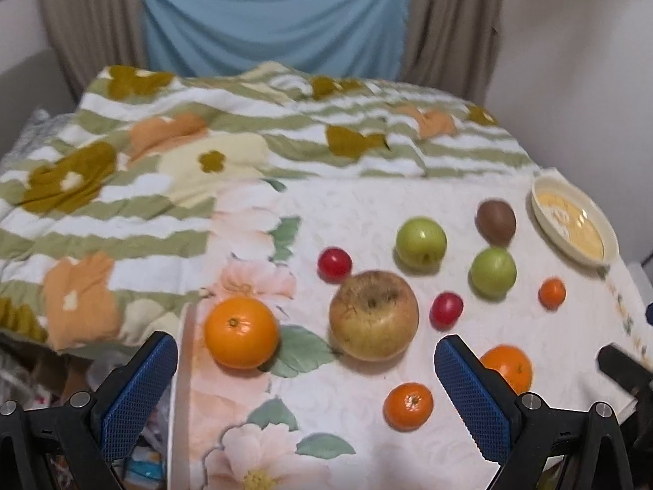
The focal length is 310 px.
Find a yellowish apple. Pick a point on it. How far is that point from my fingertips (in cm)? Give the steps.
Where the fingertips would meet: pixel (307, 326), depth ≈ 13.1 cm
Yellowish apple: pixel (373, 315), depth ≈ 20.7 cm
Forward = object depth - fingertip depth = 20.7 - 13.1 = 7.6 cm
Right of the fingertips ≈ 4.6 cm
Down from the fingertips ≈ 1.3 cm
Straight-line distance = sqrt(forward^2 + right^2 + down^2) = sqrt(7.6^2 + 4.6^2 + 1.3^2) = 9.0 cm
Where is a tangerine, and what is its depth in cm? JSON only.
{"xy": [408, 405], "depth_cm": 19.0}
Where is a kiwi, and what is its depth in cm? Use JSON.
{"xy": [497, 222], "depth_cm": 31.6}
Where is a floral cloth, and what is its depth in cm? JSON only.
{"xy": [359, 464], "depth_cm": 18.3}
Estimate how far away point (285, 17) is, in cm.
114.2
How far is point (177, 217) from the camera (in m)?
0.61
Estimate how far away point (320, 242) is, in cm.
32.5
